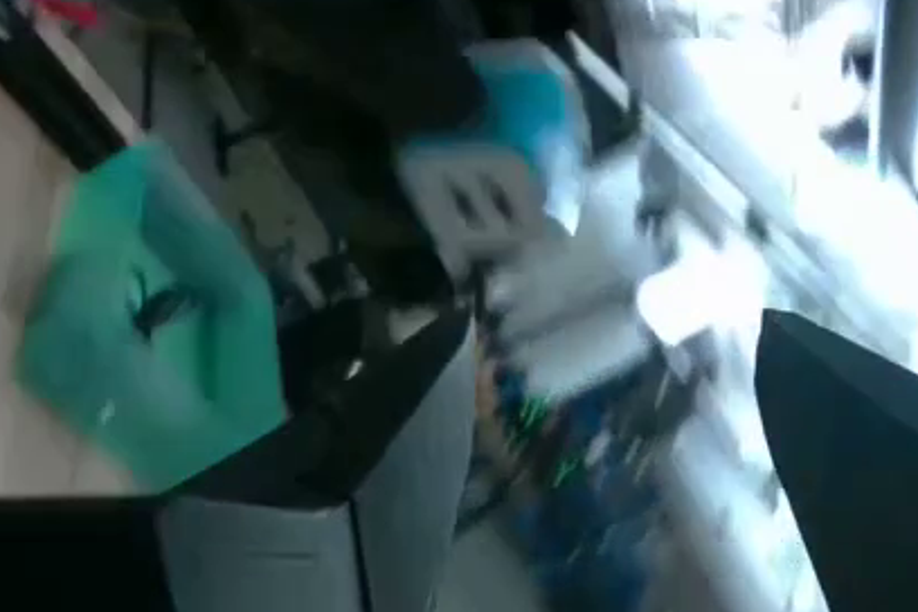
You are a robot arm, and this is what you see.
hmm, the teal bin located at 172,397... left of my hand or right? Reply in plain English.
To center on the teal bin located at 172,397, the arm must translate left.

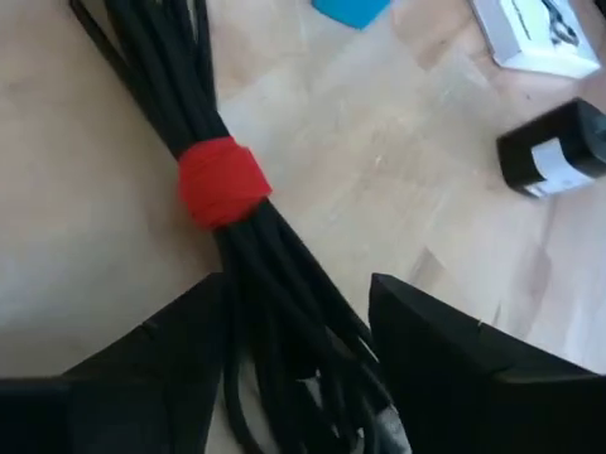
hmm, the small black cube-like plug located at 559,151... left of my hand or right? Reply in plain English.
To center on the small black cube-like plug located at 559,151, the arm must translate right.

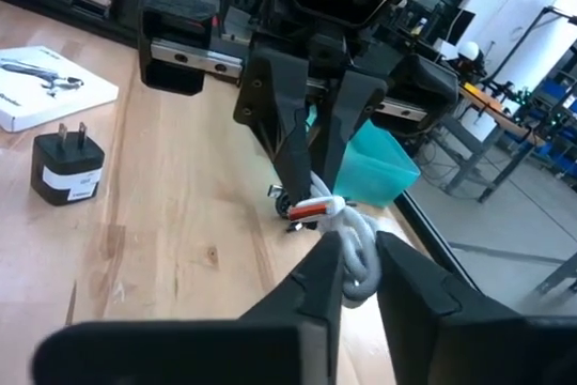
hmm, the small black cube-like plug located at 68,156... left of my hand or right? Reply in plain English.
To center on the small black cube-like plug located at 68,156, the arm must translate left.

